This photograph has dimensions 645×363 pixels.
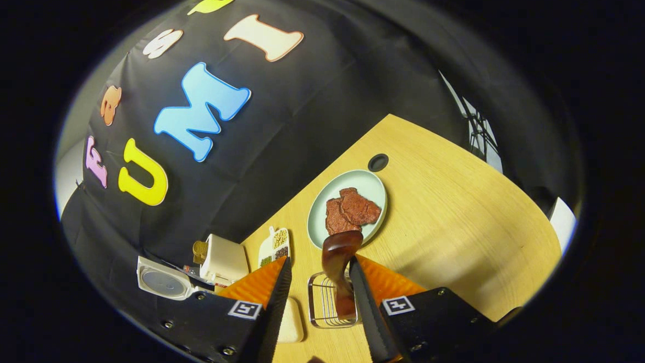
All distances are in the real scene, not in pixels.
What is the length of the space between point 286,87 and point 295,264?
596 mm

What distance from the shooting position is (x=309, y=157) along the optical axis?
2.090ft

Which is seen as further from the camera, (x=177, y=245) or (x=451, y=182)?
(x=177, y=245)

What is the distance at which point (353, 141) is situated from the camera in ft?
2.048

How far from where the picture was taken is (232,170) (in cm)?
60.5

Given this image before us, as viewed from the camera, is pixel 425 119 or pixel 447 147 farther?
pixel 425 119

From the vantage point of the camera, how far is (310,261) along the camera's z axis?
1.198 feet

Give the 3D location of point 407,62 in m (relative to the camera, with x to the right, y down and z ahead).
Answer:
(0.284, -0.444, 0.400)

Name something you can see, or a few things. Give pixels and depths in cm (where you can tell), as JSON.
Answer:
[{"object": "wooden spoon", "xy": [340, 258], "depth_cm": 11.1}, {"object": "wire chopstick holder", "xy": [324, 308]}]

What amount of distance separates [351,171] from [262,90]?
42.4 centimetres

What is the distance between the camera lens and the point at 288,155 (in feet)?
2.036

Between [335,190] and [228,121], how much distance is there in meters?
0.454

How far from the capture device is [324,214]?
418 millimetres

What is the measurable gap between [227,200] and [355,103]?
25.70 inches

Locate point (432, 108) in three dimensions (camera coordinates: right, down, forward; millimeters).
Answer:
(396, -300, 492)

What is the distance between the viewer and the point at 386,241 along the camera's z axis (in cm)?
26.8

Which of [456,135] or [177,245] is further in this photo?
[177,245]

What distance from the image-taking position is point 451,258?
0.170 m
